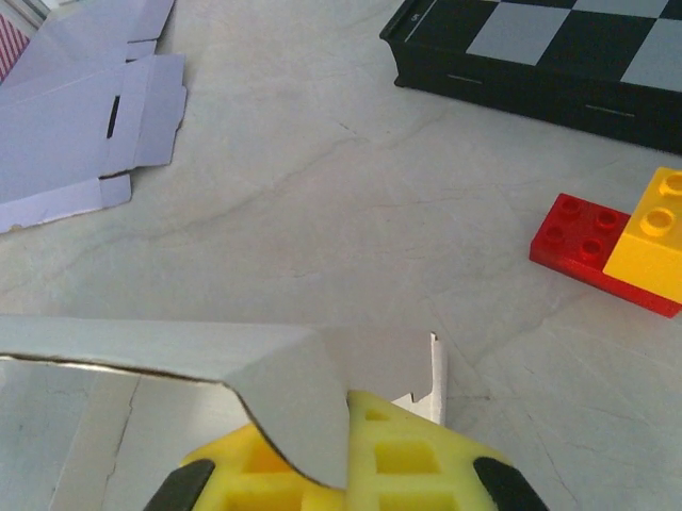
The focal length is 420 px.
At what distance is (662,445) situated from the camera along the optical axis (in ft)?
0.547

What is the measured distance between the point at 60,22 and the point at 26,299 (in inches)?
16.61

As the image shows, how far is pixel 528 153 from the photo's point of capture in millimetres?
239

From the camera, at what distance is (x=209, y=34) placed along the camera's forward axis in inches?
16.41

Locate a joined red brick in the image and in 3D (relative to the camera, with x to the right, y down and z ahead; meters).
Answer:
(581,240), at (0.112, -0.008, 0.190)

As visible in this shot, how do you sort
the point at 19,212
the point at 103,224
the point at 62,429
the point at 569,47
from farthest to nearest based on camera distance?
the point at 19,212 > the point at 103,224 > the point at 62,429 > the point at 569,47

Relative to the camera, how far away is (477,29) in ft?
0.780

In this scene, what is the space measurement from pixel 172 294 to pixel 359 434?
0.251 meters

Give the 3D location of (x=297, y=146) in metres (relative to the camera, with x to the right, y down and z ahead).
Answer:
(-0.028, -0.081, 0.307)

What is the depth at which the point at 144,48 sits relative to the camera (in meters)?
0.420

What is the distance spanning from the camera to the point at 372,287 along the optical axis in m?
0.240

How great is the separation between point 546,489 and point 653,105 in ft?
0.587

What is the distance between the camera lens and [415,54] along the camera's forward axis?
25.7cm

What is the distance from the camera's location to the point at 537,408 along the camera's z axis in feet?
0.614

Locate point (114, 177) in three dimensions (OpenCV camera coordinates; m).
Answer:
(-0.192, -0.069, 0.361)

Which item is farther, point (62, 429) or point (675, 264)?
point (62, 429)

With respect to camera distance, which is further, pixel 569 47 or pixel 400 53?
pixel 400 53

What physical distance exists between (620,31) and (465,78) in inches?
3.04
